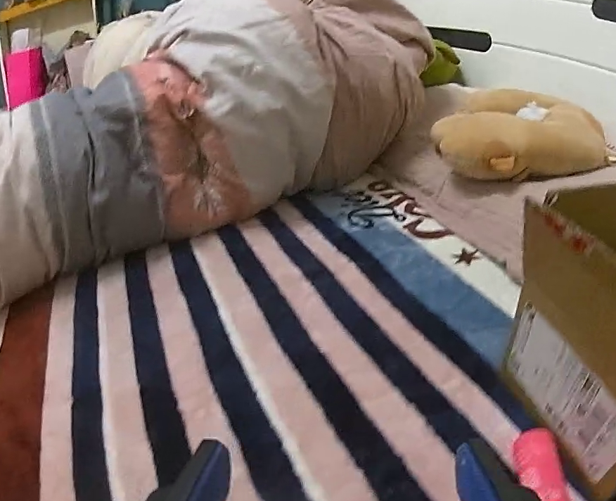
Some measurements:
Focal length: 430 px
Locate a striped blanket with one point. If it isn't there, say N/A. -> (134, 420)
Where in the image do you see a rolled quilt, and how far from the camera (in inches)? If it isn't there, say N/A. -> (121, 167), 19.8 inches
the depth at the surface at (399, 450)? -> 11.2 inches
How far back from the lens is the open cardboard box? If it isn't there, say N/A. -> 7.9 inches
